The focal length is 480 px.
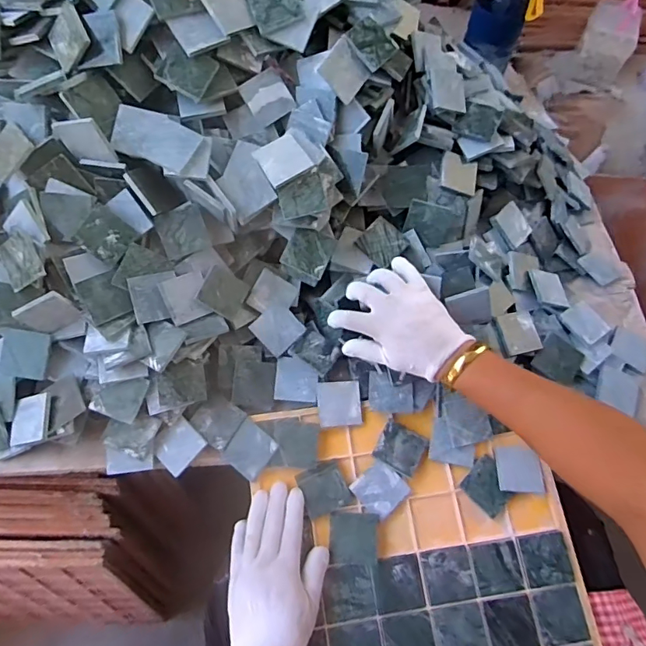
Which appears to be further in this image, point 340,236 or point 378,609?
point 340,236

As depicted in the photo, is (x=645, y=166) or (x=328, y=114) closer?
(x=328, y=114)

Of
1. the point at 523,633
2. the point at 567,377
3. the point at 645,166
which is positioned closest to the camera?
the point at 523,633

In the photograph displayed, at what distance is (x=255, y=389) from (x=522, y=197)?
45.2 centimetres

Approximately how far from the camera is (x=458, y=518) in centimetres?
50.9

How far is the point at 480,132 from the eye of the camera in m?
0.575

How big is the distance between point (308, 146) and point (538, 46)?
32.16 inches

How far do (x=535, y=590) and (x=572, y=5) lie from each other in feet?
3.576

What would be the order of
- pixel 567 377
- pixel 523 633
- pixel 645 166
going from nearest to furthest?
pixel 523 633 < pixel 567 377 < pixel 645 166

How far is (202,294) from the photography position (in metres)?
0.525

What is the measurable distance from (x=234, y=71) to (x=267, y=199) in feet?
0.497

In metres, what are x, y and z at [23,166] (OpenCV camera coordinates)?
(-0.319, -0.167, 0.507)

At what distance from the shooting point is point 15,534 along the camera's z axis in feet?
2.034

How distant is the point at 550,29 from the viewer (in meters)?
1.009

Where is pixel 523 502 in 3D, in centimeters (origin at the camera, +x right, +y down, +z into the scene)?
(22.3, 19.9, 52.8)

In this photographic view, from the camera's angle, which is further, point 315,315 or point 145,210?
point 315,315

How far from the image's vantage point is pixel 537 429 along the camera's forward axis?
1.341ft

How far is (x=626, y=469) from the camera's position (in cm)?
35.3

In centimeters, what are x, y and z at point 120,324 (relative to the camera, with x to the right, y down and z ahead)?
(-21.7, 0.1, 51.0)

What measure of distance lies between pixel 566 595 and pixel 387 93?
579 millimetres

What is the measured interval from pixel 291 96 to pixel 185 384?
0.341 m

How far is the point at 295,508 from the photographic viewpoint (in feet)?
1.623

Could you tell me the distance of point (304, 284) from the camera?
592 millimetres
